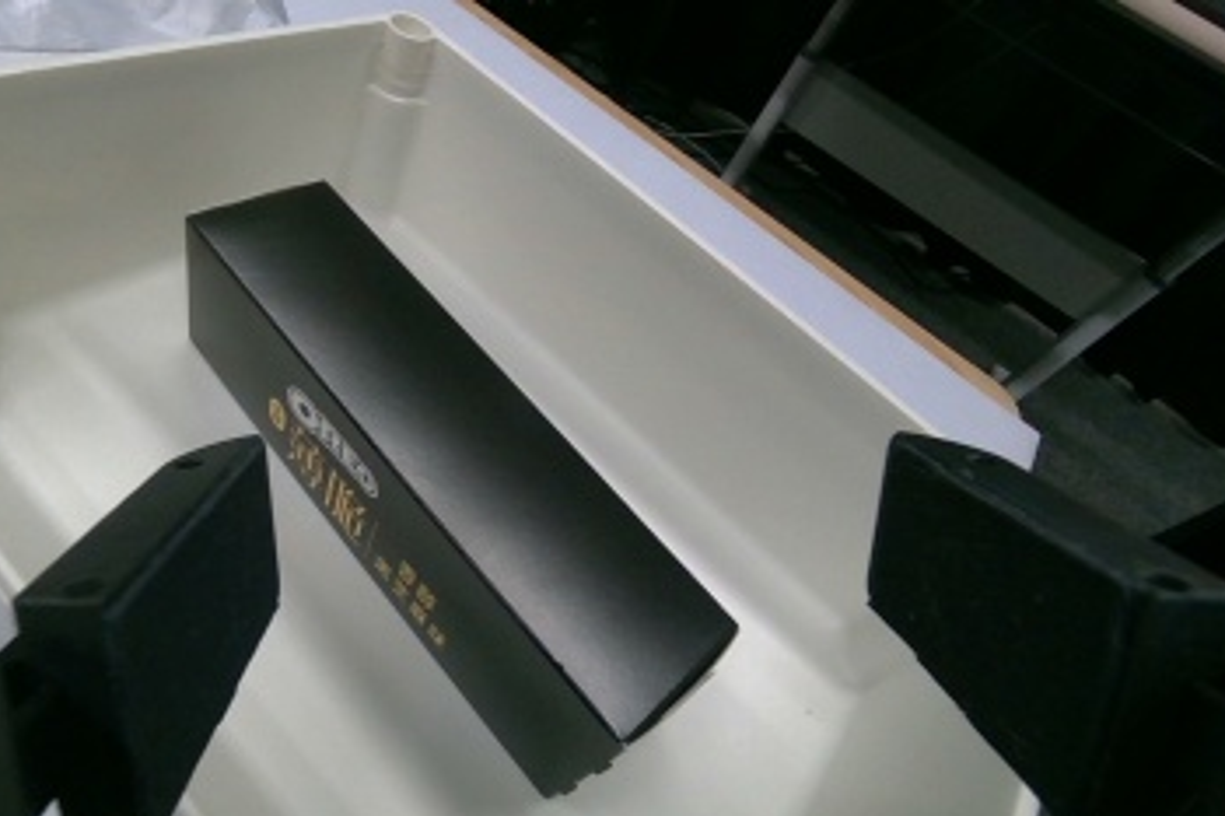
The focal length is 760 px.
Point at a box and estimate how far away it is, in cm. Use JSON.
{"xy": [572, 628], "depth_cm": 17.8}
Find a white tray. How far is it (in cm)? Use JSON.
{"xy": [26, 176], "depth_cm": 21.4}
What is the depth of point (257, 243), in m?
0.22
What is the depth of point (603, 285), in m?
0.28
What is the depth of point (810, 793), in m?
0.23
